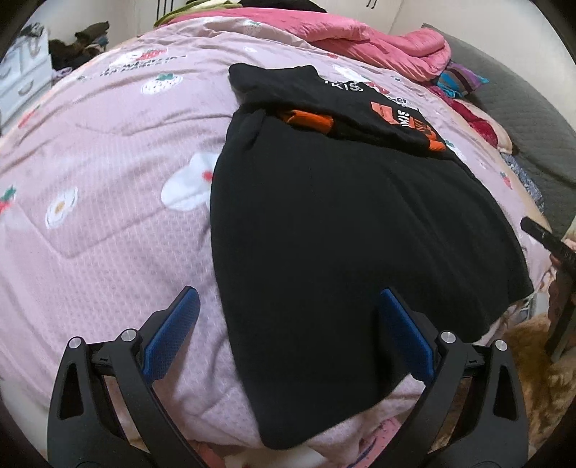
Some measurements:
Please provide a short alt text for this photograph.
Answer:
A black garment lies spread out on a pale pink patterned bed cover, with gripper fingers in the foreground.
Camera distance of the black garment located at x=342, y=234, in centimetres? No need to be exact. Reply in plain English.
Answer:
Its depth is about 13 centimeters.
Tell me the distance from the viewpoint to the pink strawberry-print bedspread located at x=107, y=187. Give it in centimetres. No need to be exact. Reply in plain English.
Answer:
The depth is 12 centimeters.
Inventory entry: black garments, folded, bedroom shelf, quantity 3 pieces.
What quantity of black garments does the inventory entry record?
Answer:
The inventory entry records 3 pieces.
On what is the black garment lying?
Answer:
The black garment is lying on a pale pink patterned bed cover.
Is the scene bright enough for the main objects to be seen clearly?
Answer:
Yes, the scene is well lit and the main objects are clearly visible.
